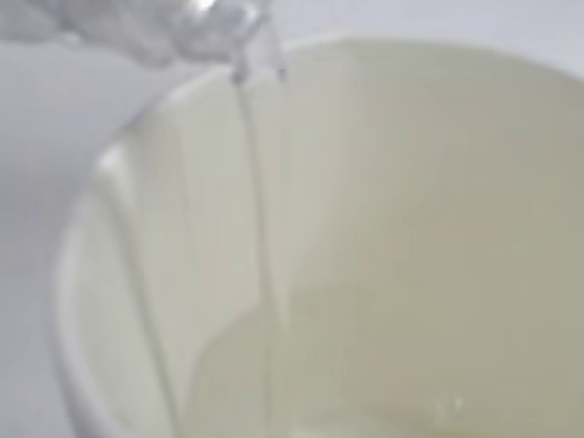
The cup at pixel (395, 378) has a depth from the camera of 15 cm.
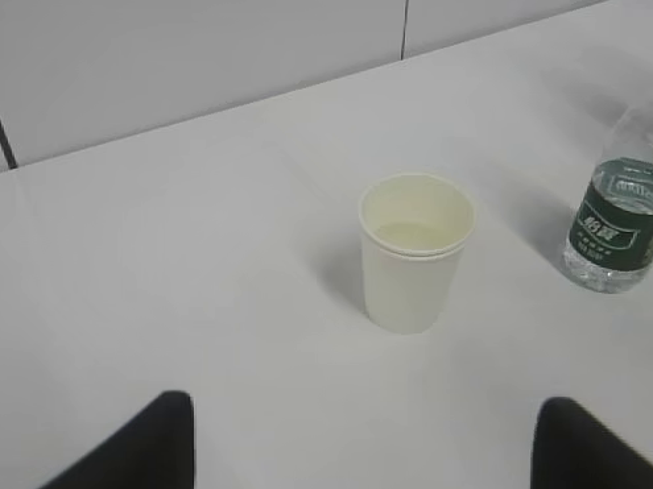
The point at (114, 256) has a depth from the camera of 48 cm.
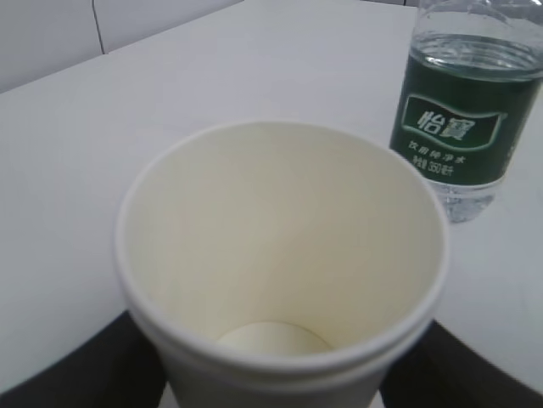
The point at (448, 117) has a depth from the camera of 19 cm.
